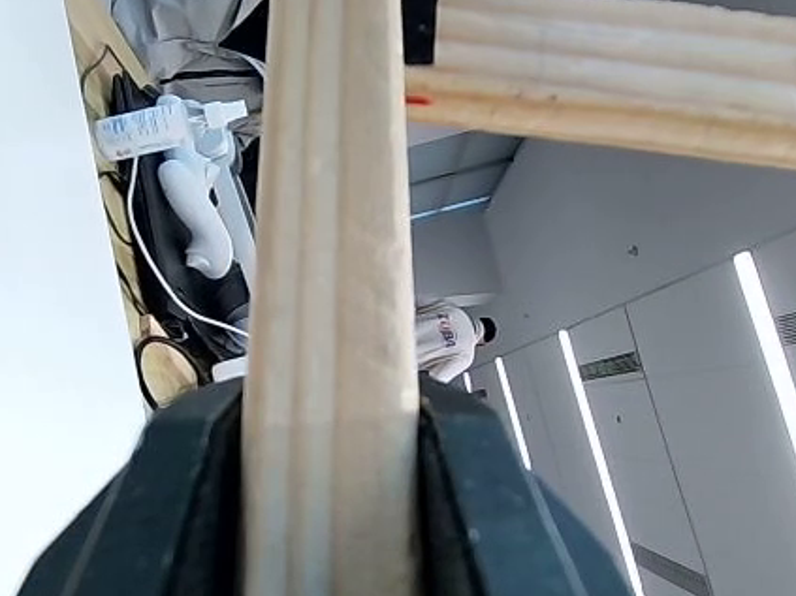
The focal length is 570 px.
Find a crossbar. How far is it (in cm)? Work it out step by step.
Pixel: (324, 339)
Opposite edges: (253, 319), (413, 316)
Size in the image = √((413 - 253)² + (319 - 316)²) = 160 px
True size ≈ 2.3 cm
Depth = focal length × true size / size in the image = 570 × 2.3 / 160 = 8.2 cm
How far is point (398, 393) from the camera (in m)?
0.07
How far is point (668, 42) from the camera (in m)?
0.12
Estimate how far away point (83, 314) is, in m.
0.40
